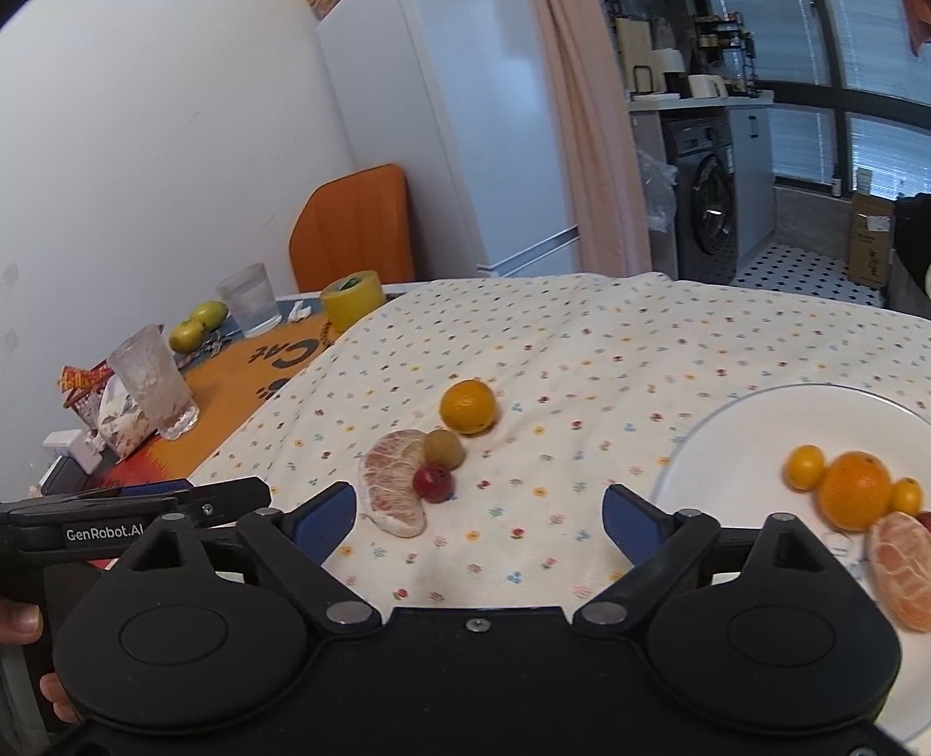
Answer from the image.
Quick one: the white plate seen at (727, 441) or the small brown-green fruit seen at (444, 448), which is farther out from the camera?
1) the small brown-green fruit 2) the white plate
1)

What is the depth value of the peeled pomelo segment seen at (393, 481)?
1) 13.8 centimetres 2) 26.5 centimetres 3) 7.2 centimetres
2)

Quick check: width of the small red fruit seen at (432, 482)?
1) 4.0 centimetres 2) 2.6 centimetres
2)

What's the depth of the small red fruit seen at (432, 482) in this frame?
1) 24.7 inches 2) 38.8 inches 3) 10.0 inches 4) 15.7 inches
3)

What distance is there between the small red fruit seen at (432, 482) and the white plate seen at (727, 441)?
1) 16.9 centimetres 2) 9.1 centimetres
1)

